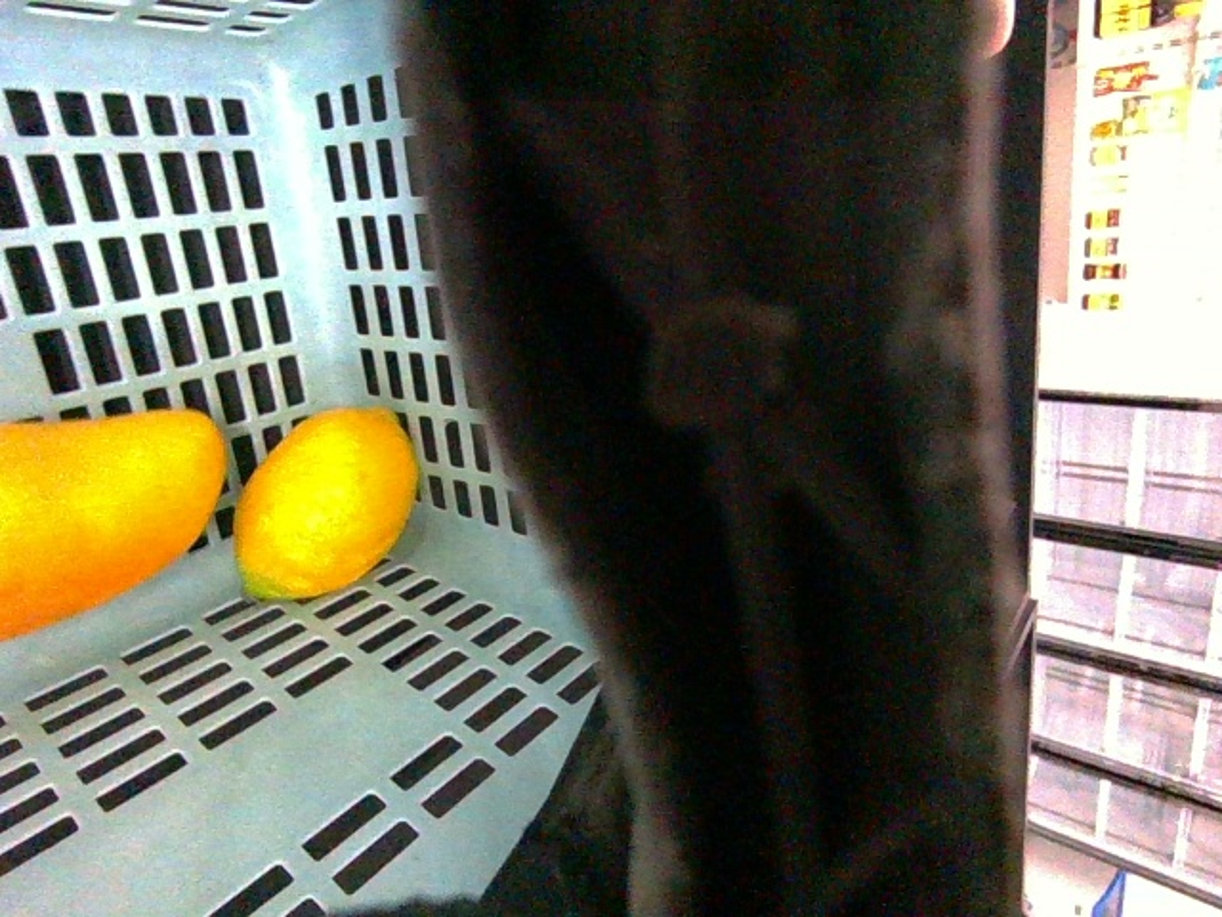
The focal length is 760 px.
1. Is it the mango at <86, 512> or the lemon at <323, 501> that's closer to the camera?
mango
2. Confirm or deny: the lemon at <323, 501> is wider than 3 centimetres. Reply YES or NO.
YES.
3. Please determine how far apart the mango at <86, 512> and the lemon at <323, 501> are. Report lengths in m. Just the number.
0.076
